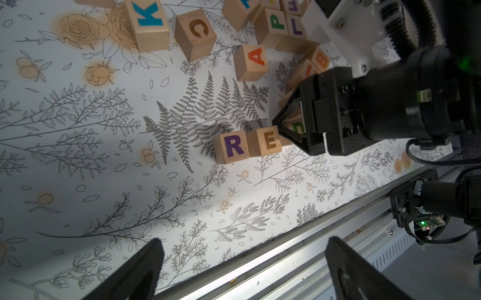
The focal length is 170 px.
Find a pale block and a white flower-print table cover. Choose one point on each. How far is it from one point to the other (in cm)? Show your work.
Pale block: pixel (231, 148), depth ≈ 17.4 cm
White flower-print table cover: pixel (112, 116), depth ≈ 15.8 cm
Gap across the image ≈ 11.4 cm
Depth gap = 17.4 - 15.8 = 1.6 cm
Straight-line distance = sqrt(gap across the image^2 + depth gap^2) = sqrt(11.4^2 + 1.6^2) = 11.5 cm
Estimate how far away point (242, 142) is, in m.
0.18
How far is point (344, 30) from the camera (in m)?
0.14
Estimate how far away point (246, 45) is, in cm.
19.1
